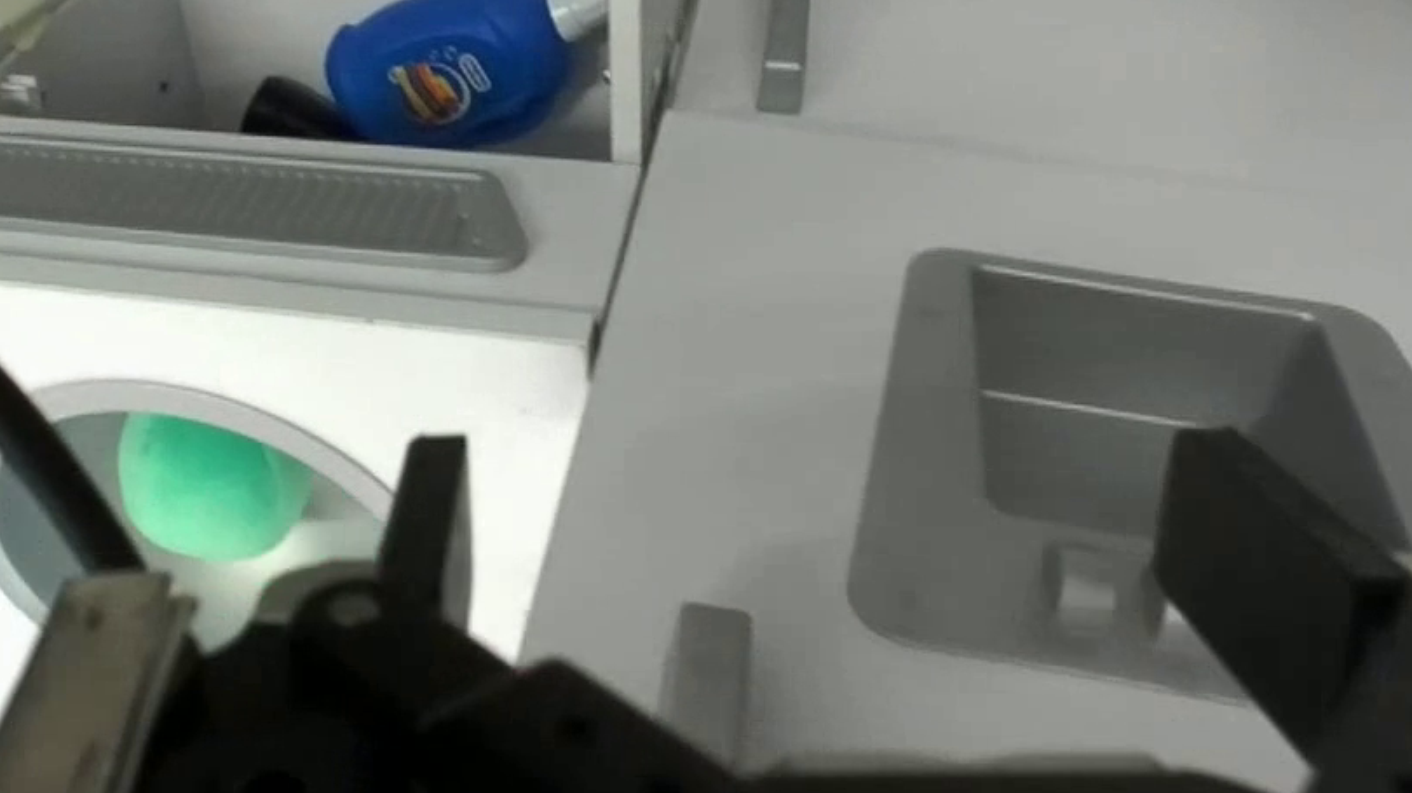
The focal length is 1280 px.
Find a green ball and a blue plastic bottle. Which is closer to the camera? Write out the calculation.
Green ball: pixel (213, 487), depth ≈ 39.1 cm
Blue plastic bottle: pixel (445, 72), depth ≈ 51.3 cm
Comparison: 39.1 < 51.3
Closer: green ball
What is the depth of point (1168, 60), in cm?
42.5
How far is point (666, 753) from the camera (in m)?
0.088
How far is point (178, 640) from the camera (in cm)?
10.9
